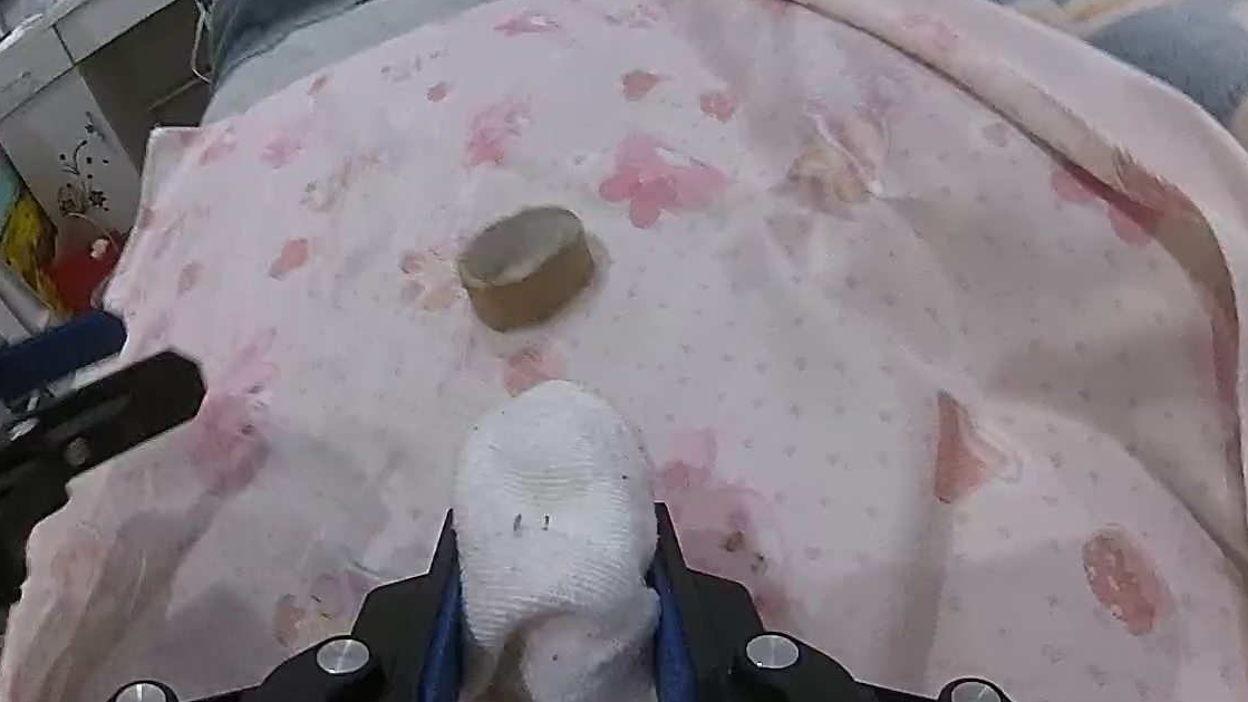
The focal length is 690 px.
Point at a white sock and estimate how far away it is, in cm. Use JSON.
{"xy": [554, 512], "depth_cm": 9.9}
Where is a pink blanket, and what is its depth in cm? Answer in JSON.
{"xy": [976, 356], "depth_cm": 17.1}
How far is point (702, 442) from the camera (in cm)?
18.2
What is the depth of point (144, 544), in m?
0.214
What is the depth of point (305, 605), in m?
0.179
